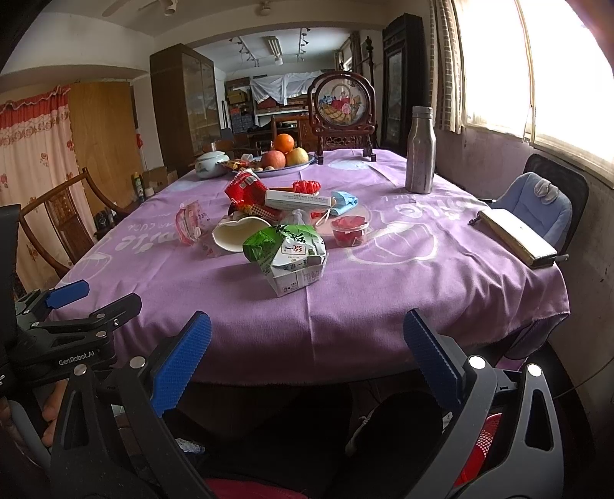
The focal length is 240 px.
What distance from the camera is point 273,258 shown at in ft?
0.76

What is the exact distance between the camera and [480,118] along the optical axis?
1.03 meters

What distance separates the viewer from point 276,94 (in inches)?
179.65

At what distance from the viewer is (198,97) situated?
2.36m

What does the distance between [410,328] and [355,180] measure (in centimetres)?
56.3

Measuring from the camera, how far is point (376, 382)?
0.82 metres

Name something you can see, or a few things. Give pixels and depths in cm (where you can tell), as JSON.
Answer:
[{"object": "red-and-clear wrapper", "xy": [190, 223]}, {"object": "blue face mask", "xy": [344, 204], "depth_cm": 42.3}, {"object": "crushed green-and-white carton", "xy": [292, 255], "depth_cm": 23.6}, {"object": "squashed paper cup", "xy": [240, 232], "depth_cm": 33.4}, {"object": "long gold box", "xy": [516, 236]}, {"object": "metal bottle", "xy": [420, 152], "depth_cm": 46.8}]

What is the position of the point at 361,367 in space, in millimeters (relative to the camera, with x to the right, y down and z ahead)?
(55, 126, 217)

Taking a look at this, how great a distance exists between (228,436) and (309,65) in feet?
19.86

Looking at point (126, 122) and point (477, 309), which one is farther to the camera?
point (126, 122)

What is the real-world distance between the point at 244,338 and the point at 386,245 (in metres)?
0.23

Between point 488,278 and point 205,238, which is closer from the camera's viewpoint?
point 488,278

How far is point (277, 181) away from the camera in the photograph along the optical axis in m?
0.66

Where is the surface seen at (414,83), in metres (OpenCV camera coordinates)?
(0.855, -1.310, 1.432)

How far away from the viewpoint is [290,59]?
3887 millimetres

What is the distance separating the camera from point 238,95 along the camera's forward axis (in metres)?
4.55

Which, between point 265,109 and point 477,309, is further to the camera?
point 265,109

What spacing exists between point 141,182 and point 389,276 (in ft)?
9.23
